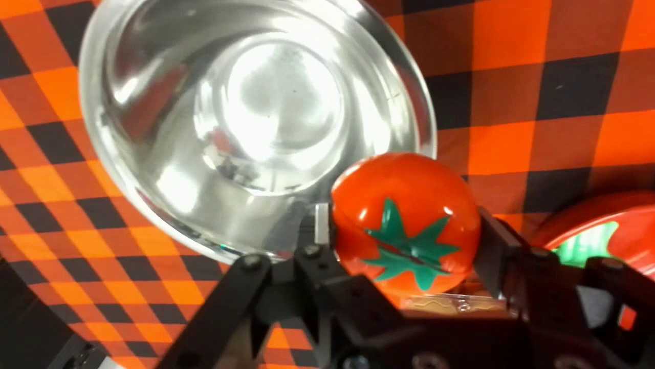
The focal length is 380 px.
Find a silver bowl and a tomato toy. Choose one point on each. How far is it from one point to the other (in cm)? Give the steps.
Silver bowl: at (164, 128), depth ≈ 23.3 cm
Tomato toy: at (404, 179), depth ≈ 14.3 cm
Difference in the image plane ≈ 13.5 cm
Depth difference = 23.3 - 14.3 = 9.0 cm
Straight-line distance = sqrt(difference in the image plane^2 + depth difference^2) = sqrt(13.5^2 + 9.0^2) = 16.2 cm
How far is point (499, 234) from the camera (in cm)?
13.8
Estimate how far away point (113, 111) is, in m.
0.20
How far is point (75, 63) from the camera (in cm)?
28.6
